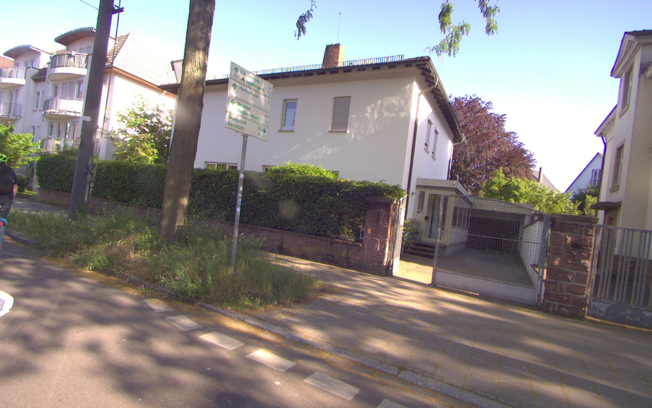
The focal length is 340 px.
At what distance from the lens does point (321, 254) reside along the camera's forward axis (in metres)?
8.70

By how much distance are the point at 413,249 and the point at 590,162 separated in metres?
50.9

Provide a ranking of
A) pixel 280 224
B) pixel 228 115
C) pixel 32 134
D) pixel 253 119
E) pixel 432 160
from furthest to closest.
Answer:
1. pixel 32 134
2. pixel 432 160
3. pixel 280 224
4. pixel 253 119
5. pixel 228 115

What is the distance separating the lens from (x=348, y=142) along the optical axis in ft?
46.0

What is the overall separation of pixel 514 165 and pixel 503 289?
138 feet

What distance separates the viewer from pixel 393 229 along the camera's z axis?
810cm

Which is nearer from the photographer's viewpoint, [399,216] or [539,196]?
[399,216]

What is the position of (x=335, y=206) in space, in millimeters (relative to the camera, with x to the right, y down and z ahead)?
(214, -153, 8721)

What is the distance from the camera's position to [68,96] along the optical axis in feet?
78.6

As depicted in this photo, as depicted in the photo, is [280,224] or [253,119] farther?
[280,224]

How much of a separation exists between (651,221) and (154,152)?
22.6 meters

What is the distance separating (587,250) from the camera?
610 centimetres

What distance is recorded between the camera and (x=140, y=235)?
21.5 ft

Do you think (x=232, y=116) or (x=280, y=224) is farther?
(x=280, y=224)

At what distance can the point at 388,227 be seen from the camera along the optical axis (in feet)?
25.8

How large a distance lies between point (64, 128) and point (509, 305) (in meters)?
29.4

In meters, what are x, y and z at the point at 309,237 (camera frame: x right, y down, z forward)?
(-0.48, 0.63, 8.86)

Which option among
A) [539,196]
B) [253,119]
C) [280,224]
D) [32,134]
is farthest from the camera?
[32,134]

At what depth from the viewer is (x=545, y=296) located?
6.41 m

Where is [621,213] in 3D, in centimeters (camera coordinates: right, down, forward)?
(1166, 1, 1328)

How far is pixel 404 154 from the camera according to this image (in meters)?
12.9

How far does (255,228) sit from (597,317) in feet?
26.4

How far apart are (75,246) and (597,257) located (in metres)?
9.94
